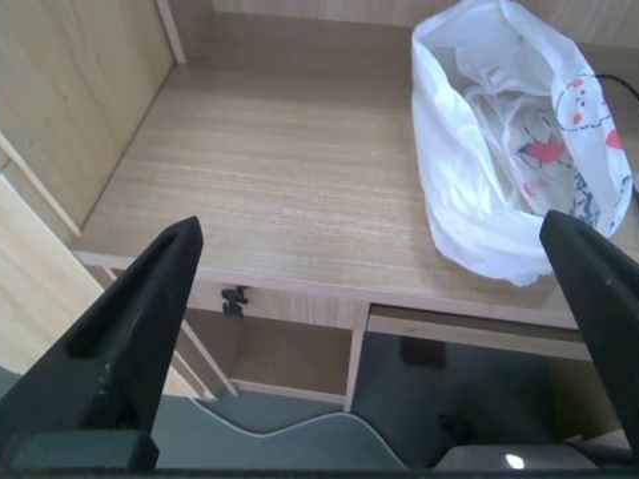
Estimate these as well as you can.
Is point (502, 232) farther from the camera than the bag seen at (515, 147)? No.
